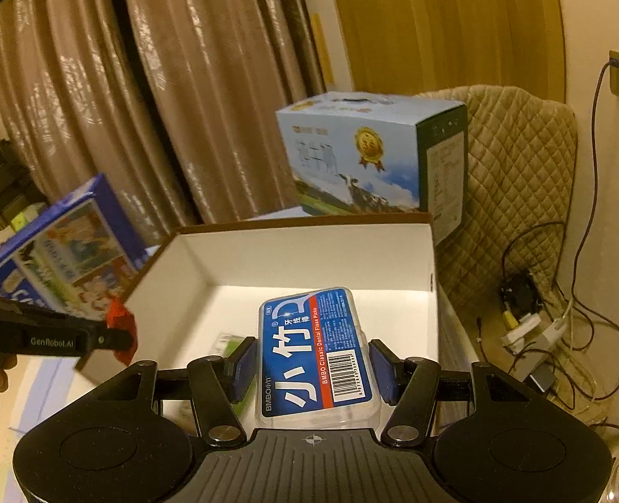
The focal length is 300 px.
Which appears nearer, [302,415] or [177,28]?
[302,415]

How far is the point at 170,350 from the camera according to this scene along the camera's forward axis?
37.8 cm

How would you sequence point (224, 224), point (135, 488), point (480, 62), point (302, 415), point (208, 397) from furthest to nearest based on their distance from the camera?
point (480, 62)
point (224, 224)
point (302, 415)
point (208, 397)
point (135, 488)

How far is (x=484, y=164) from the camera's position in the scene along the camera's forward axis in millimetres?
485

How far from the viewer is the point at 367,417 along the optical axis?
0.10 m

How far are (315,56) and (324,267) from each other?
109.1cm

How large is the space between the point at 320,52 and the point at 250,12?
55.2 centimetres

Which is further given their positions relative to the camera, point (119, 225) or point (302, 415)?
point (119, 225)

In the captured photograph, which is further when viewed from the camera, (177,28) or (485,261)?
(177,28)

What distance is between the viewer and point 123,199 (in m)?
1.46

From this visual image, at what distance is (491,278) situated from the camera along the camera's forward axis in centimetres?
63.3

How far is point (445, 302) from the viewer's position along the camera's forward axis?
0.35m

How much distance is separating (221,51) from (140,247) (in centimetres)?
106.8

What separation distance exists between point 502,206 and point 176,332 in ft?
2.11

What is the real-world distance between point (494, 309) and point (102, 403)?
787mm

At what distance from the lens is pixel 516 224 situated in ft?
1.84

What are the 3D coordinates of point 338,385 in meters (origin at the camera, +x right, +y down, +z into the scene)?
(0.011, 0.051, 0.109)

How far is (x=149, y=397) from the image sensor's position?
0.209 ft

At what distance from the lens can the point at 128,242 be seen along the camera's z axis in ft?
1.38

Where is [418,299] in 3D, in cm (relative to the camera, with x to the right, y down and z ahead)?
(13.6, 5.8, 35.9)

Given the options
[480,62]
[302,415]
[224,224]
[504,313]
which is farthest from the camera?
[504,313]

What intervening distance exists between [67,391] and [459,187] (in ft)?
2.28

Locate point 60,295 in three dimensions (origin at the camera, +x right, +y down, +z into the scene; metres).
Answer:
(-0.407, 0.063, 0.371)
